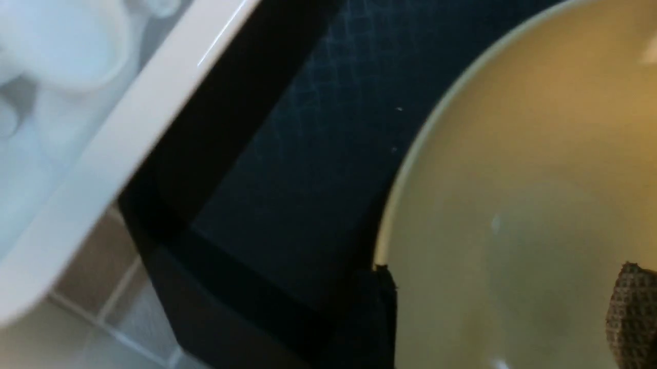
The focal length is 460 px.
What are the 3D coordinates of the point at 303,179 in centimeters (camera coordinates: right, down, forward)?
(-1.5, -0.6, 25.1)

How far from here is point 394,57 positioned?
10.13 inches

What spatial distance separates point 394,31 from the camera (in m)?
0.258

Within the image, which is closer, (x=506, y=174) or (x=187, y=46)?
(x=187, y=46)

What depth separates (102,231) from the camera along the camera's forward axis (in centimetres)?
24.2

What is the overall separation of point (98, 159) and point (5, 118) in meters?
0.102

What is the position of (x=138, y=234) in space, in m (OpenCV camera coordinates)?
(-0.093, 0.021, 0.225)

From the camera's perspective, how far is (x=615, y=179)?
0.772 feet

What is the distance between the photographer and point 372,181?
25.4cm

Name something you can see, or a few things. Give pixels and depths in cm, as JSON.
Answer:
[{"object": "bowl", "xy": [539, 180], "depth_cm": 23.4}]

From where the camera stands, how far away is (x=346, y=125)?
10.00 inches

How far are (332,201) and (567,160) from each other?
12.1 cm

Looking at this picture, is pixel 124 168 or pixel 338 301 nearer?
pixel 124 168

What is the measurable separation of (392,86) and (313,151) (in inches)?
2.25

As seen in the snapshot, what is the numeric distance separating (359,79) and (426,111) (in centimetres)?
4.2

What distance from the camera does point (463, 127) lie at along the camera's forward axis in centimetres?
19.6

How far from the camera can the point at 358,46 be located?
0.256 meters
